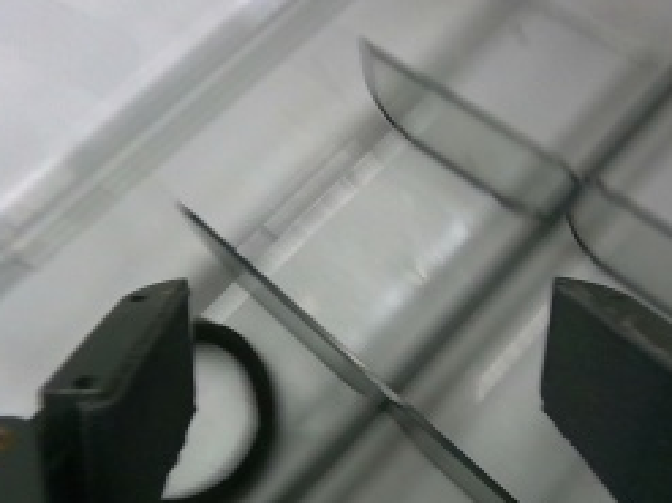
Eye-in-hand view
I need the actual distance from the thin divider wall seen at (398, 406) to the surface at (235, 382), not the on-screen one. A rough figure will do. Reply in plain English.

Straight-line distance, the thin divider wall seen at (398, 406) to the surface at (235, 382): 4 cm.

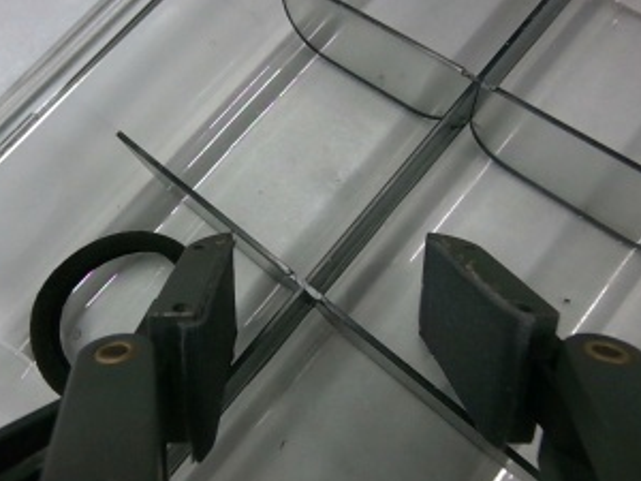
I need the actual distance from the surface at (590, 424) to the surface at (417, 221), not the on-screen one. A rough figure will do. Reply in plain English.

Straight-line distance, the surface at (590, 424) to the surface at (417, 221): 7 cm.

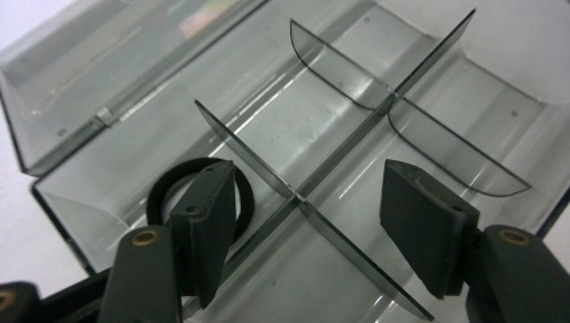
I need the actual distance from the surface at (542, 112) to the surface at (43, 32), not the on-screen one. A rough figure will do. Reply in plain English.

Straight-line distance, the surface at (542, 112) to the surface at (43, 32): 28 cm.

